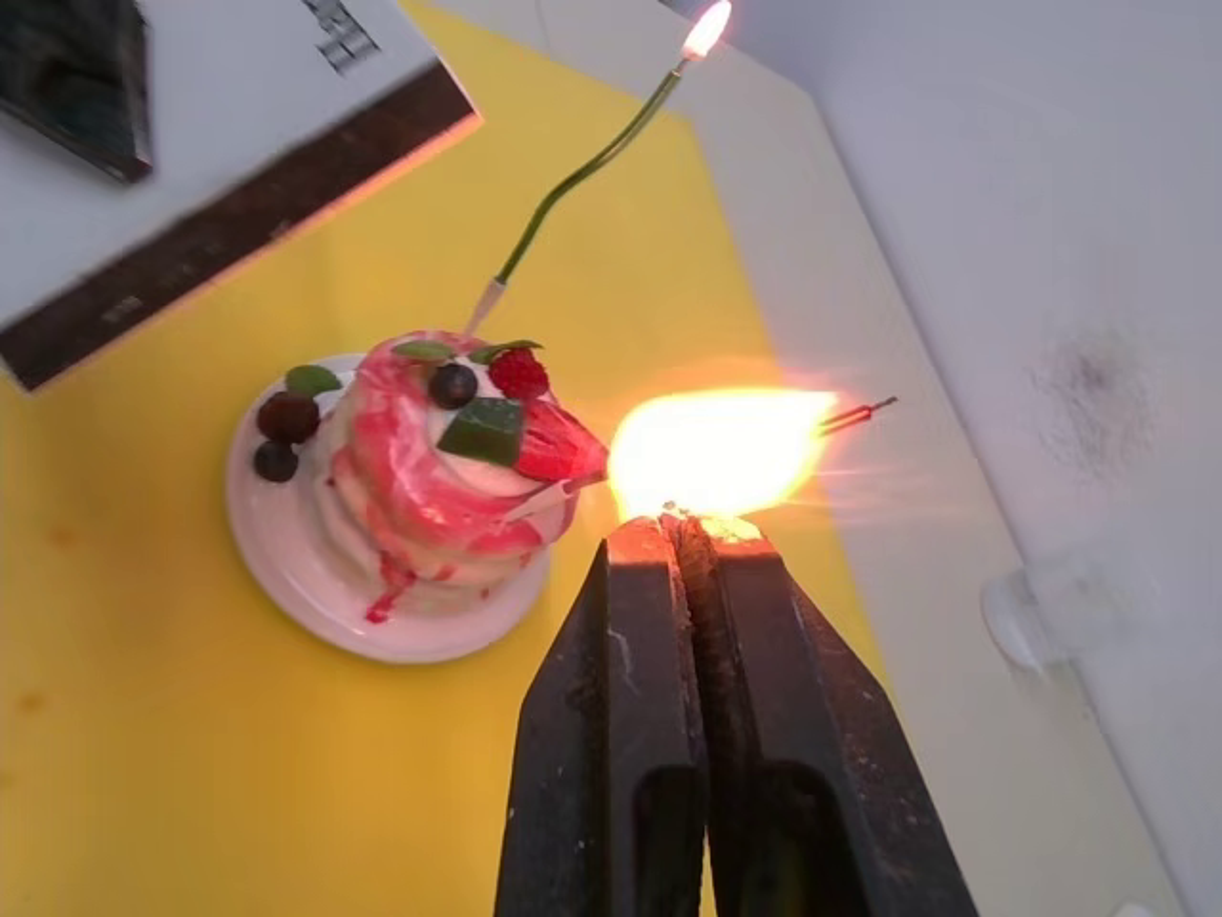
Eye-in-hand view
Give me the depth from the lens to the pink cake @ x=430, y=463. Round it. I'd say 0.22 metres.
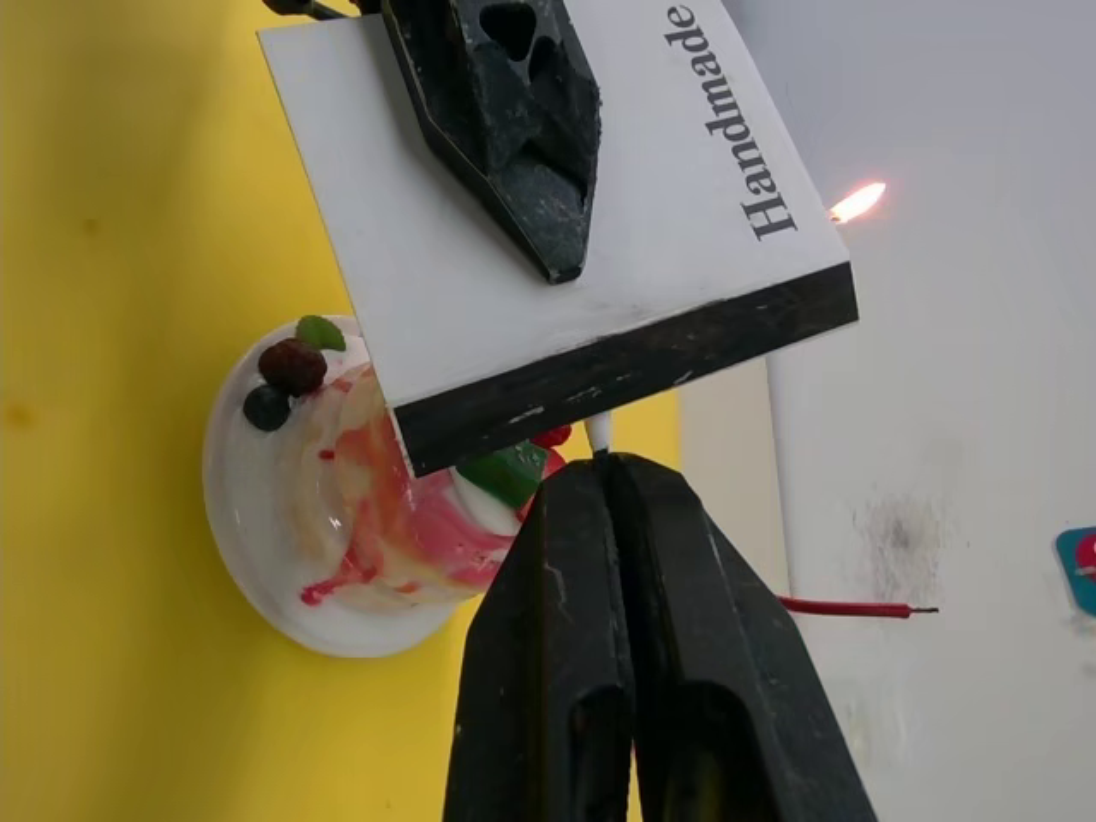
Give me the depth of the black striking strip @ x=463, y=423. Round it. I'd say 0.10 metres.
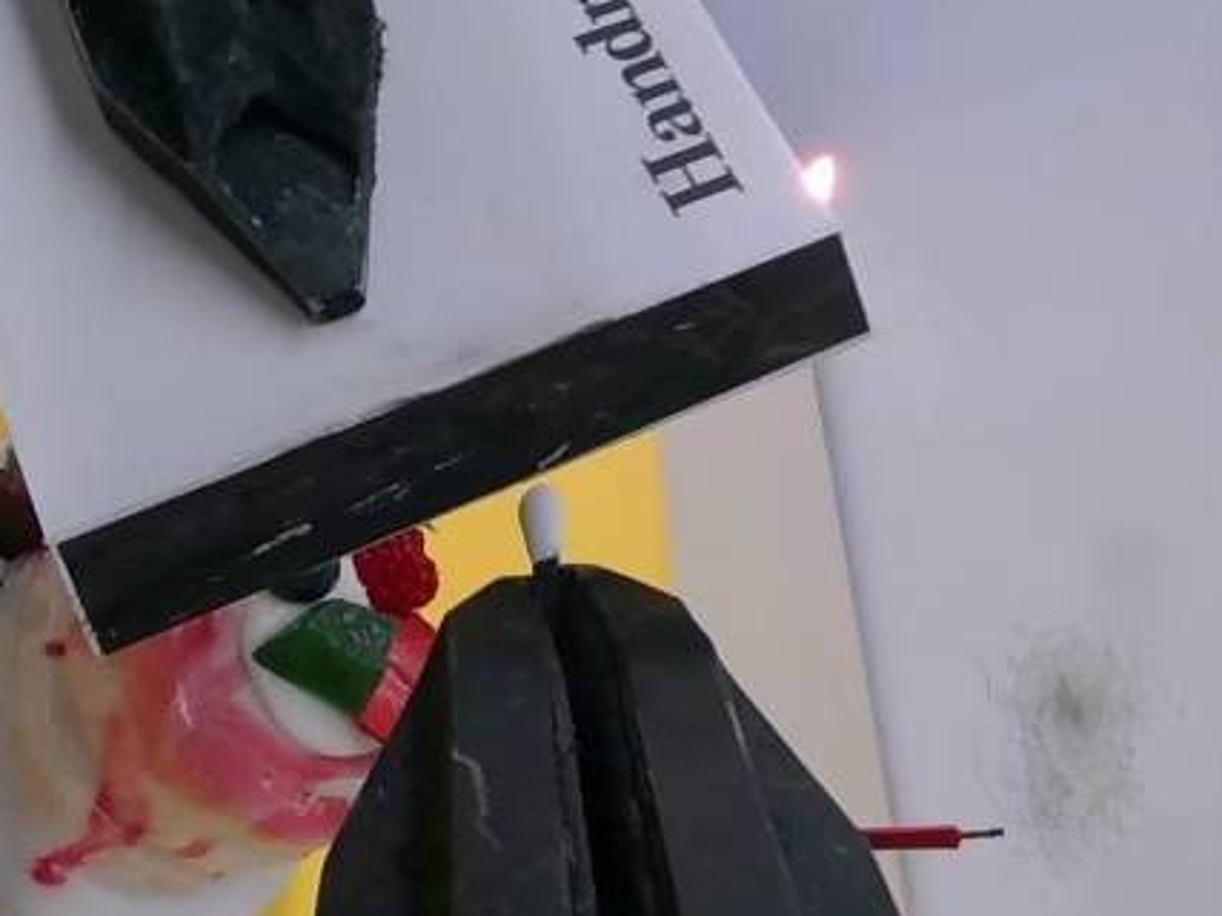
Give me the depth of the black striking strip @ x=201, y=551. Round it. I'd say 0.10 metres.
